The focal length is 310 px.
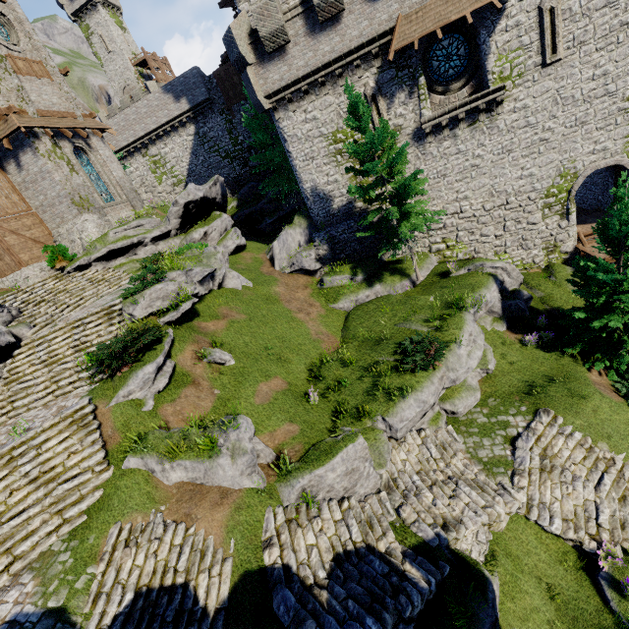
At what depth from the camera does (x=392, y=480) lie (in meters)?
10.6

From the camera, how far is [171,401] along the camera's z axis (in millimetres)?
11070

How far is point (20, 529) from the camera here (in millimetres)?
8141

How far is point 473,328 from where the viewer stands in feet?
45.9

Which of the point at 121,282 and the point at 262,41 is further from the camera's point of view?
the point at 121,282

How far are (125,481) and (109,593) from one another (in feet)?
7.82

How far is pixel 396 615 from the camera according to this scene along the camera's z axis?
267 inches

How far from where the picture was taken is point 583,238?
18.8 m

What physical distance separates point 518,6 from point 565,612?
23.7 meters

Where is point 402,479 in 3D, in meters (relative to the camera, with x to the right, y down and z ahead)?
(3.00, 5.62, 10.73)

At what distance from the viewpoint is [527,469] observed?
35.3 ft

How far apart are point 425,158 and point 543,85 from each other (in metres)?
6.28

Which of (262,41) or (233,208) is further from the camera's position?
(233,208)

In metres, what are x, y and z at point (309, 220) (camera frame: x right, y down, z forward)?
(-0.37, -6.45, 21.62)

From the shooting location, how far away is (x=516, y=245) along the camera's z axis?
63.6 feet

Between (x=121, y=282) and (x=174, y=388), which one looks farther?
(x=121, y=282)

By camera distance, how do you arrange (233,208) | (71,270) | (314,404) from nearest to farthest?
1. (314,404)
2. (71,270)
3. (233,208)

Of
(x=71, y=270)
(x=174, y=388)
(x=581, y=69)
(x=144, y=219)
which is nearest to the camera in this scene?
(x=174, y=388)

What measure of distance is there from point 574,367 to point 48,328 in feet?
77.4

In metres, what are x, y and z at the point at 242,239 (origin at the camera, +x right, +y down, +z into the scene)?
(-5.72, -5.95, 24.89)

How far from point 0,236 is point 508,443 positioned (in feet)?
90.6

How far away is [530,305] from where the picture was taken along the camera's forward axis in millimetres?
17500

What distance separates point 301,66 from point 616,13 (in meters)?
14.8
